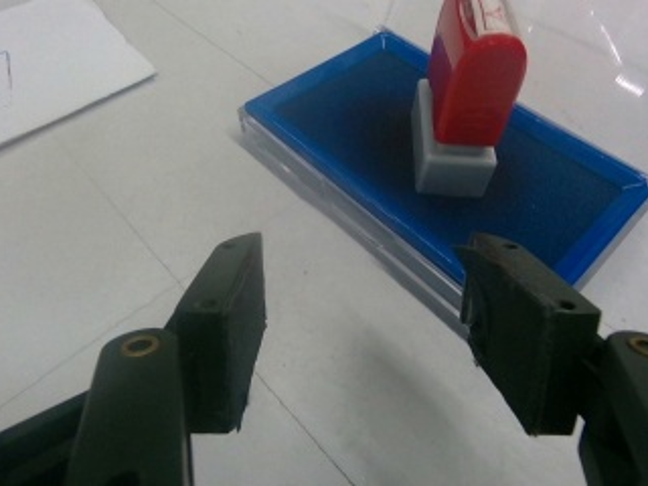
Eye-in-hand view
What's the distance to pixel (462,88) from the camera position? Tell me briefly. Roughly 5.0in.
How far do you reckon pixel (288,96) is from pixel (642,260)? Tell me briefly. Close to 5.8in.
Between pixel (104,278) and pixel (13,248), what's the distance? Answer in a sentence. It's about 1.5in.
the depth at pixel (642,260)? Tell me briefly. Roughly 6.2in from the viewpoint.
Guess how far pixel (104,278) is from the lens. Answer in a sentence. Pixel (104,278) sits about 5.9in away.
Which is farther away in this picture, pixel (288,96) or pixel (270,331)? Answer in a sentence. Pixel (288,96), it's more distant.
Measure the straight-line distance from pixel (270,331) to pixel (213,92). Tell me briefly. About 4.9in.
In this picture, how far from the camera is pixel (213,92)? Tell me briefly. Estimated at 8.1in.
